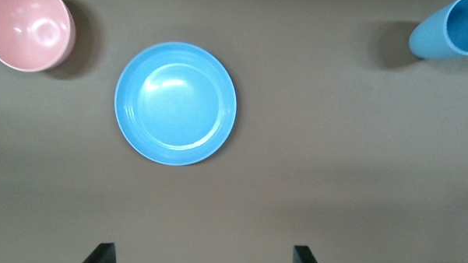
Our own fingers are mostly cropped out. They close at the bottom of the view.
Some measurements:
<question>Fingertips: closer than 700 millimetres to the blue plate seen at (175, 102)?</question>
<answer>Yep</answer>
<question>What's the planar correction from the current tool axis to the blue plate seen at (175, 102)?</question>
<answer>Left 72 millimetres; up 87 millimetres</answer>
